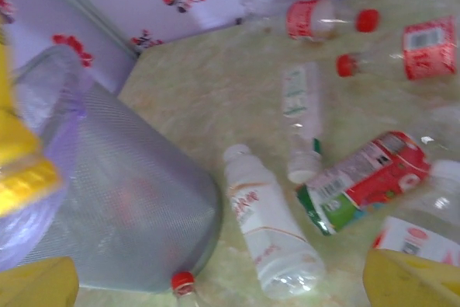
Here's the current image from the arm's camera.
1. Hey, quick one: is the white-label bottle at (x=288, y=264) or the red-and-white label at (x=430, y=41) farther from the gripper's fingertips? Format: JSON
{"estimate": "red-and-white label"}
2. Toward the red-and-white label at (x=430, y=41): must the yellow bottle at (x=7, y=162) shift left or right in the frame? Format: JSON
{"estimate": "right"}
3. When the red-and-white label at (x=430, y=41) is the comparison point, does the yellow bottle at (x=7, y=162) sit farther from the camera or closer to it? Format: JSON
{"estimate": "closer"}
4. Quick one: in the image, is the yellow bottle at (x=7, y=162) down or up from the red-and-white label at (x=430, y=41)? Format: JSON
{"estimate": "down"}
